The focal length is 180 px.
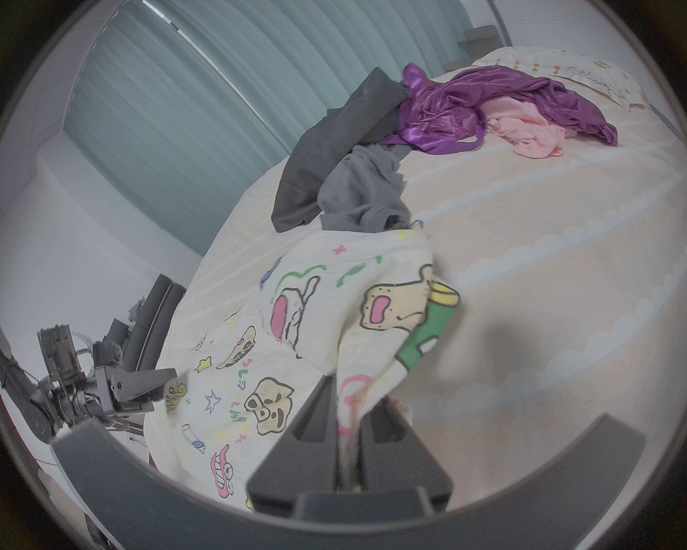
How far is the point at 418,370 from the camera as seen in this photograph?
0.104 meters

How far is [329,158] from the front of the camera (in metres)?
0.230

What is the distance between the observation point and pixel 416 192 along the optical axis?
192 mm

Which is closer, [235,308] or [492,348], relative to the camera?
[492,348]

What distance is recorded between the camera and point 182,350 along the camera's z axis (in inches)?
12.86

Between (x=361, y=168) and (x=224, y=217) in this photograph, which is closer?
(x=361, y=168)

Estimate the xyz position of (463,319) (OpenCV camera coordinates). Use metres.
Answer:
(0.077, 0.028, 0.104)

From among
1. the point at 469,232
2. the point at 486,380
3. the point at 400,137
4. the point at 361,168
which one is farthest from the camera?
the point at 400,137

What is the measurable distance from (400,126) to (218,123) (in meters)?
1.488

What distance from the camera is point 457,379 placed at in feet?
0.288

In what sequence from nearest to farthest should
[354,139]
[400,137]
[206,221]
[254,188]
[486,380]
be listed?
[486,380] < [354,139] < [400,137] < [254,188] < [206,221]

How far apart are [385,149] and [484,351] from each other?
293mm

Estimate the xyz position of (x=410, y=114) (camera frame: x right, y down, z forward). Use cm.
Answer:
(11.2, -26.8, 23.6)

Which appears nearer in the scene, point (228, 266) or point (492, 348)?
point (492, 348)

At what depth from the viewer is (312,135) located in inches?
9.19

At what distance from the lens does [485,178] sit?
14.9 centimetres

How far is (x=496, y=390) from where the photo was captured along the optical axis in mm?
73

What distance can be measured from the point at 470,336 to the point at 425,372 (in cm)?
3.5

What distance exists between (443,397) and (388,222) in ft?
0.417

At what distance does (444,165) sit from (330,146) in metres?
0.155

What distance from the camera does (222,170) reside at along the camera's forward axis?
1246 millimetres

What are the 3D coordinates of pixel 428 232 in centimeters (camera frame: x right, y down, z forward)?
(7.7, -3.9, 15.5)

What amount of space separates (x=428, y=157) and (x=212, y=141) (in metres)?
1.637
